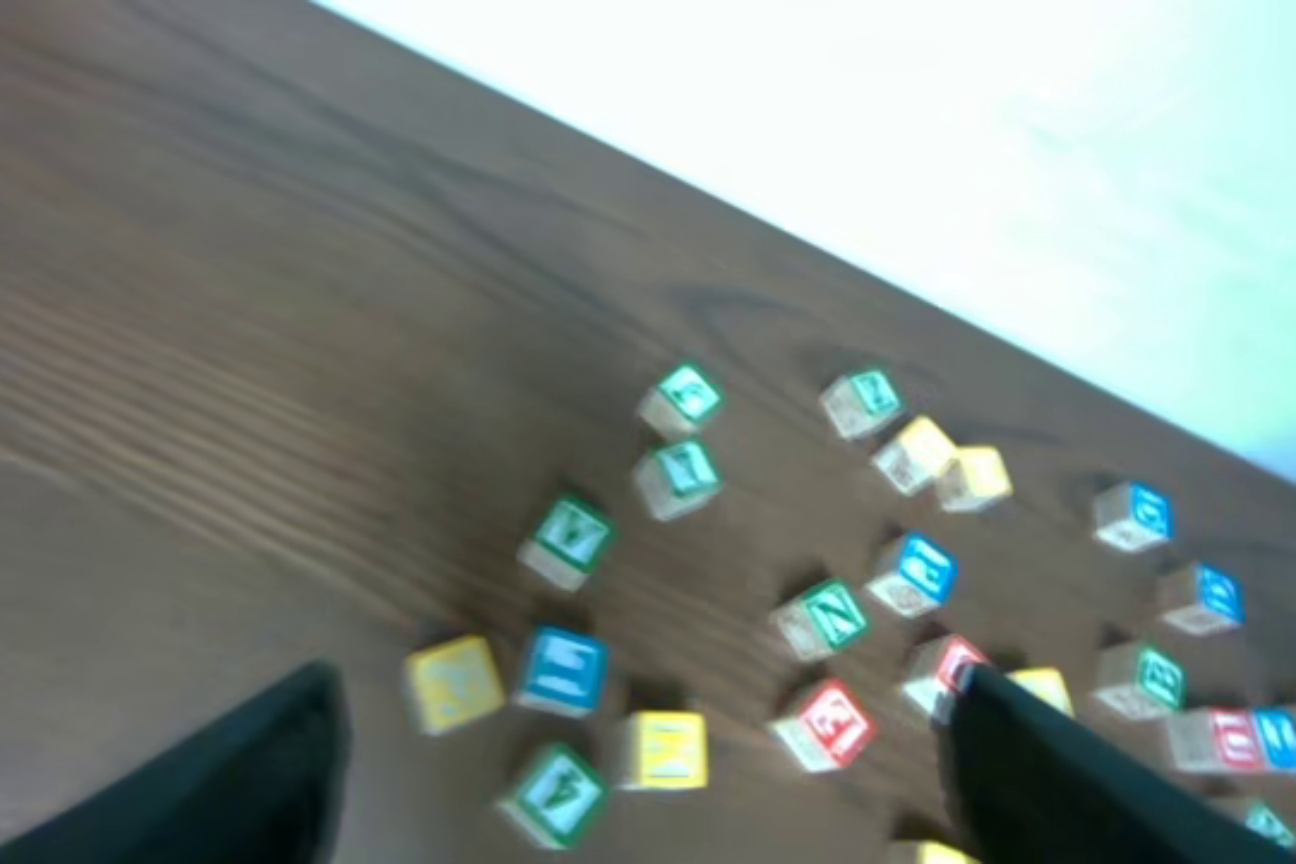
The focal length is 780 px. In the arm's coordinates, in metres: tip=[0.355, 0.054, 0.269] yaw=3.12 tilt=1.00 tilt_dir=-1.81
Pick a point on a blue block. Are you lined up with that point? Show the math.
Blue block: pixel (570, 658)
Spot straight below the gripper: (420, 819)
Error right in the image ≈ 0.053 m
Error up in the image ≈ 0.063 m
Image right, in the arm's axes = (cos(yaw), sin(yaw)) = (cos(3.12), sin(3.12)) = (-1.000, 0.022)
Image up, in the arm's axes = (-sin(yaw), cos(yaw)) = (-0.022, -1.000)
Move = error right · image right + error up · image up = 0.053 · (-1.000, 0.022) + 0.063 · (-0.022, -1.000) = (-0.054, -0.062) m
Target = tip + move = (0.355, 0.054) + (-0.054, -0.062) = (0.301, -0.008) m
Length of the move = √((-0.054)² + (-0.062)²) = 0.082 m
Lined up (within 0.02 m)? 0.082 ≥ 0.02, so no
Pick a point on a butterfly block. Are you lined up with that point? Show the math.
Butterfly block: pixel (826, 730)
Spot straight below the gripper: (420, 819)
Error right in the image ≈ 0.177 m
Error up in the image ≈ 0.039 m
Image right, in the arm's axes = (cos(yaw), sin(yaw)) = (cos(3.12), sin(3.12)) = (-1.000, 0.022)
Image up, in the arm's axes = (-sin(yaw), cos(yaw)) = (-0.022, -1.000)
Move = error right · image right + error up · image up = 0.177 · (-1.000, 0.022) + 0.039 · (-0.022, -1.000) = (-0.178, -0.035) m
Target = tip + move = (0.355, 0.054) + (-0.178, -0.035) = (0.177, 0.019) m
Length of the move = √((-0.178)² + (-0.035)²) = 0.181 m
Lined up (within 0.02 m)? 0.181 ≥ 0.02, so no
